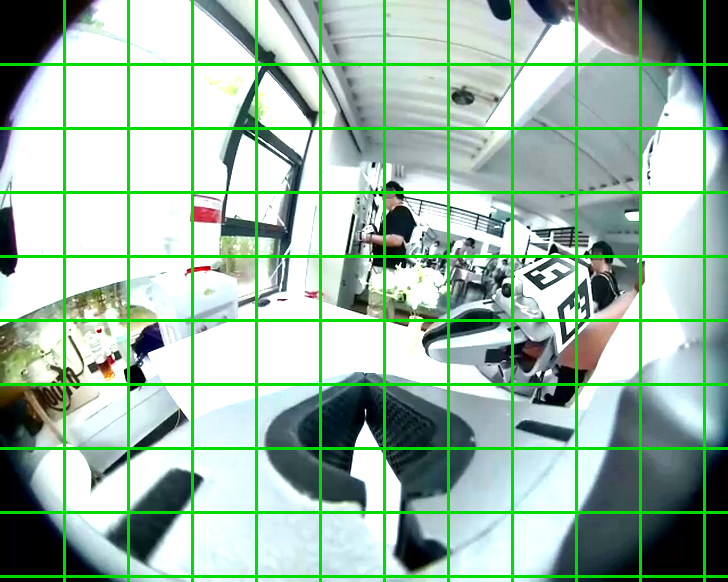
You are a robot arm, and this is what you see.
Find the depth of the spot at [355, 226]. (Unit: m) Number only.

1.88

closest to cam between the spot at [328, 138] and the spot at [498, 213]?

spot at [328, 138]

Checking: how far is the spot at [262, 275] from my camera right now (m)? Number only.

1.84

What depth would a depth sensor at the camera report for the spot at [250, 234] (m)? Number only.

1.37

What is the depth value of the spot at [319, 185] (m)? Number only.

1.67

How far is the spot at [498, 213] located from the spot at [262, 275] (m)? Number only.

5.60

